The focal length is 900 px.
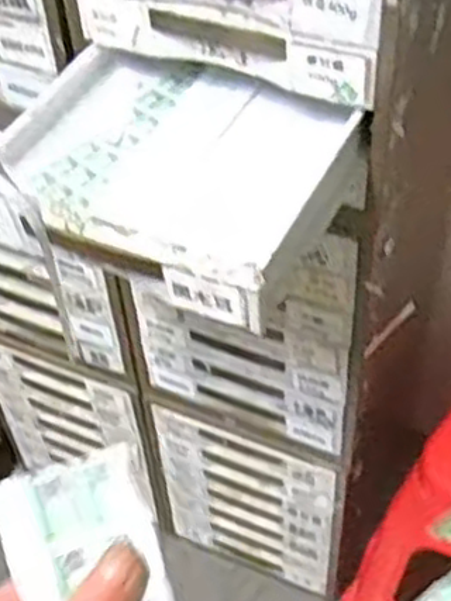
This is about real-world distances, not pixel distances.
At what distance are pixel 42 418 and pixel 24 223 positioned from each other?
2.396 feet

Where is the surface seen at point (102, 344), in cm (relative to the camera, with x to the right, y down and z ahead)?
(-15.6, 5.7, 114.8)

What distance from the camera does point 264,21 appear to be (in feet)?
2.341

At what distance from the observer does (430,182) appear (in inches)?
44.37

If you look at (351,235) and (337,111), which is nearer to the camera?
(337,111)

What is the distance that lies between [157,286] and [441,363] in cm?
73.0

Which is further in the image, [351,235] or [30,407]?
[30,407]

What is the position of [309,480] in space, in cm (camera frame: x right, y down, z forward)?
(10.7, 23.1, 114.1)

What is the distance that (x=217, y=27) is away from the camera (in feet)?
2.373

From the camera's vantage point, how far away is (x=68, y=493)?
13.39 inches

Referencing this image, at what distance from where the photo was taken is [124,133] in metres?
0.789

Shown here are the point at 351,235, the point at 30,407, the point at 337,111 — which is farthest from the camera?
the point at 30,407

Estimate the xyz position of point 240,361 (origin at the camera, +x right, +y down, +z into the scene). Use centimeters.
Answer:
(1.7, 7.1, 103.7)

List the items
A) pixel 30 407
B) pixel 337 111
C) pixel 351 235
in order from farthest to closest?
pixel 30 407 > pixel 351 235 > pixel 337 111

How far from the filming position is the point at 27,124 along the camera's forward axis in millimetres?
752

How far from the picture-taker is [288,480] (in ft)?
3.788

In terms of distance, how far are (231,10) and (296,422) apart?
515mm

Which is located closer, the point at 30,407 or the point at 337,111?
the point at 337,111

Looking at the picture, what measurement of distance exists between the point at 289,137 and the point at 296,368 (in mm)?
324

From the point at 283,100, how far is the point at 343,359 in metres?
0.293

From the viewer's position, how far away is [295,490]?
3.828 feet

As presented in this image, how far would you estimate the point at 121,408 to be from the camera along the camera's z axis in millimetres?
1241

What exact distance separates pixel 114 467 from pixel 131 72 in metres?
0.559
